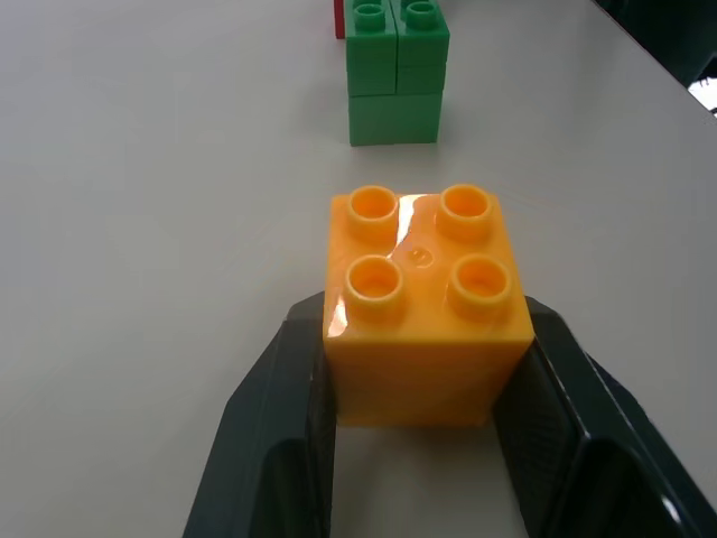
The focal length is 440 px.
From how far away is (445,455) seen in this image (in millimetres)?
81

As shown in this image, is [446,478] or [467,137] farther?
[467,137]

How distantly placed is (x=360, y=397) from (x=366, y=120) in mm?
98

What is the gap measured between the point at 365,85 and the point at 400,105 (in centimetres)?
1.4

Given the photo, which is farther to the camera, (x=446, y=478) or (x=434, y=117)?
(x=434, y=117)

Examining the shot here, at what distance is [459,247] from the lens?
79mm

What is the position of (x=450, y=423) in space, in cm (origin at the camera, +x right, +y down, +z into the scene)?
(1.8, 3.0, 8.5)

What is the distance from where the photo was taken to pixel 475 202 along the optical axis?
83 mm

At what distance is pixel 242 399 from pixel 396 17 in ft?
0.405

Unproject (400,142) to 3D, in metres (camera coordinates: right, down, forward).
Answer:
(0.015, -0.045, 0.154)

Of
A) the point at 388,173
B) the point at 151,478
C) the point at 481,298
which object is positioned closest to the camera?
the point at 481,298

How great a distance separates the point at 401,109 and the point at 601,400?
0.112 m

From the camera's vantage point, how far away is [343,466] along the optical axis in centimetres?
8.0

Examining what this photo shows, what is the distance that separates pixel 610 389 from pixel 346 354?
39 millimetres

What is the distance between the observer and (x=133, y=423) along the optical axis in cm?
9.4

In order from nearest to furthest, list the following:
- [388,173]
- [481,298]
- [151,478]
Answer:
[481,298] < [151,478] < [388,173]

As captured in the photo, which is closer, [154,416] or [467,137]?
[154,416]

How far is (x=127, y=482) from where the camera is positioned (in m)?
0.086

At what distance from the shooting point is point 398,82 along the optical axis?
138mm

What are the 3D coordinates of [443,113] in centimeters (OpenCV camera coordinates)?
(3.1, -5.8, 16.3)

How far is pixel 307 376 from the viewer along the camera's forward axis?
63mm

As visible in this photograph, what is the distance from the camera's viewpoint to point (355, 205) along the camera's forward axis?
8.3 centimetres
